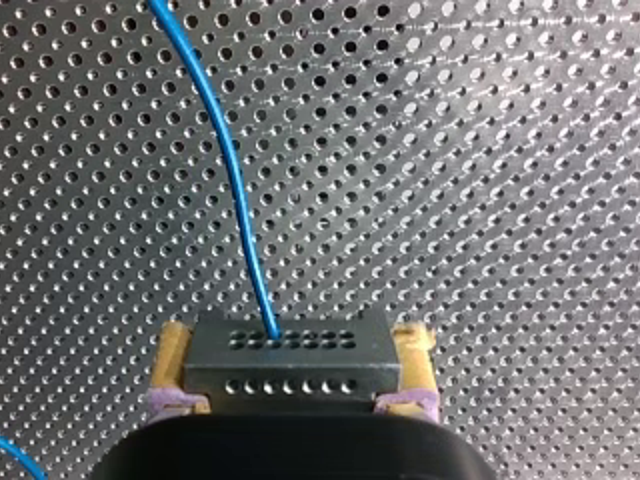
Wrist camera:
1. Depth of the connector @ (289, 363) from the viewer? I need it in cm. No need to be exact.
11 centimeters.
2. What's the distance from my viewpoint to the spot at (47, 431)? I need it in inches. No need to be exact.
21 inches.
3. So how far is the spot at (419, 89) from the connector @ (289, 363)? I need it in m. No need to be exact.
0.32 meters.
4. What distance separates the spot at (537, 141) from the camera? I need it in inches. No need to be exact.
16 inches.
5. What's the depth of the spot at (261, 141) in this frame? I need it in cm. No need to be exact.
42 centimeters.
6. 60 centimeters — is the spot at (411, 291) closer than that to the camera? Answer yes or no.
Yes.
